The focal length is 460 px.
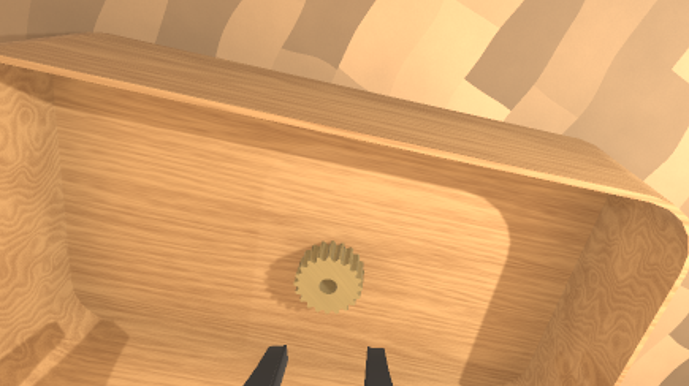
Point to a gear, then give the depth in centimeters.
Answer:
(333, 268), 24.7 centimeters

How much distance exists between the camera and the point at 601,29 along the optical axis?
0.21m

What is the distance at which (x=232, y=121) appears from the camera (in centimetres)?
23.9

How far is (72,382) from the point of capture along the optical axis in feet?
0.84

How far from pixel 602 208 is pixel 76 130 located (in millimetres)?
281

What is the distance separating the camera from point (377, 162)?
9.45 inches

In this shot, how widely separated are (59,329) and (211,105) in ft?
0.64

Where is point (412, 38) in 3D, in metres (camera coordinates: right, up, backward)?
(0.033, 0.073, -0.217)

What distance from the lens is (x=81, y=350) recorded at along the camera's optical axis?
27.5 centimetres

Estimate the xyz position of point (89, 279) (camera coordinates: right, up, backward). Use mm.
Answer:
(-152, -52, -288)

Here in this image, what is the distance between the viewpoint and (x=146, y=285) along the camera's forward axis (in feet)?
0.94

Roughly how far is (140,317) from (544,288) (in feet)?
0.82

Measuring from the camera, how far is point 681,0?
0.20 meters

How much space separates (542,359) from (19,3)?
13.15 inches

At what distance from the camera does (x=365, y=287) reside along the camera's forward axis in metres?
0.27

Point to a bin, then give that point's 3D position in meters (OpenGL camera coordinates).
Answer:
(214, 219), at (-0.072, -0.015, -0.263)
